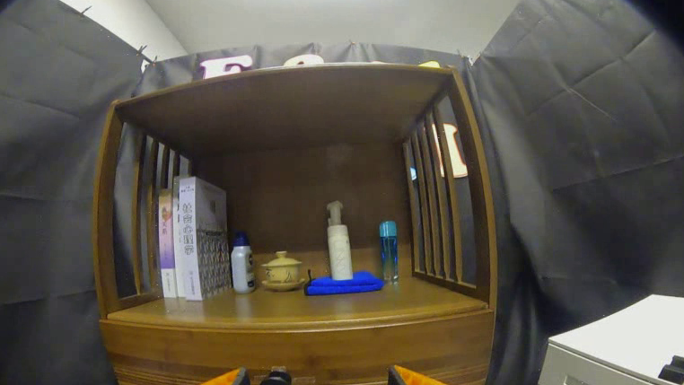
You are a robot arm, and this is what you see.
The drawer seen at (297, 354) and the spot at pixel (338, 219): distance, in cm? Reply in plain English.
Straight-line distance, the drawer seen at (297, 354) to the spot at pixel (338, 219): 37.1 cm.
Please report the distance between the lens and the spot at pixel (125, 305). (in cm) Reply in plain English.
The depth of the spot at pixel (125, 305) is 32.8 cm.
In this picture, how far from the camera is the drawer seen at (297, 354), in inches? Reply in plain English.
The distance between the lens and the drawer seen at (297, 354) is 11.2 in.
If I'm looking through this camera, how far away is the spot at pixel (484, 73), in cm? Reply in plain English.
The spot at pixel (484, 73) lies at roughly 136.2 cm from the camera.
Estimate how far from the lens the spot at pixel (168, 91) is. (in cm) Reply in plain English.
The camera sees the spot at pixel (168, 91) at a depth of 37.5 cm.
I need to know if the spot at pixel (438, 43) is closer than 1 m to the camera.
nope
